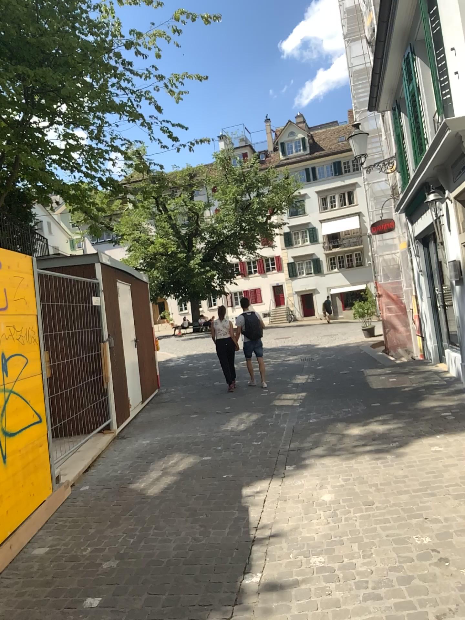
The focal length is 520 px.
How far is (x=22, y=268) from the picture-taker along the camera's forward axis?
4.05 meters

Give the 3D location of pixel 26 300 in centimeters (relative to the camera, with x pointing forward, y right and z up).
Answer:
(405, -161, 6)

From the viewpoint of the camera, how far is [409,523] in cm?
317

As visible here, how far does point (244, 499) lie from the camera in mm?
4051

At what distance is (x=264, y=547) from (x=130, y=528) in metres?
1.10

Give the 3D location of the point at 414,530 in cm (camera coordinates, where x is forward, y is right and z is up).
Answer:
(306, 106, -131)

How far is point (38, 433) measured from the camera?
13.5 feet

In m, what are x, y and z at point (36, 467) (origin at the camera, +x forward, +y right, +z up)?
(4.04, -1.53, -1.24)

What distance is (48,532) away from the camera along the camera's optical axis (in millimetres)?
3855

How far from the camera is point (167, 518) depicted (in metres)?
3.88

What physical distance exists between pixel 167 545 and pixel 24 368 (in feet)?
5.46

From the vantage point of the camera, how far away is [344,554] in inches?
115

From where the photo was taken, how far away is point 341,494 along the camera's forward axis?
3803mm

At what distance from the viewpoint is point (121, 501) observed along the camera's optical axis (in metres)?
4.34
